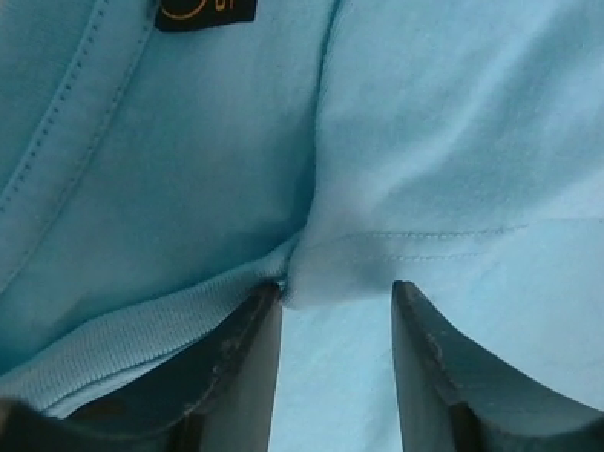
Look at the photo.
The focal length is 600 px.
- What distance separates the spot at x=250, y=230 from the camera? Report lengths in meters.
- roughly 0.135 m
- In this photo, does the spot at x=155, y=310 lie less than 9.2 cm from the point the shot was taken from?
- no
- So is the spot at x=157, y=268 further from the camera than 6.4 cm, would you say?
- yes
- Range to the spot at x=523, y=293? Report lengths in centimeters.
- roughly 21.6 cm
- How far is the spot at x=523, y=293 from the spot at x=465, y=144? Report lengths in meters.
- roughly 0.091 m
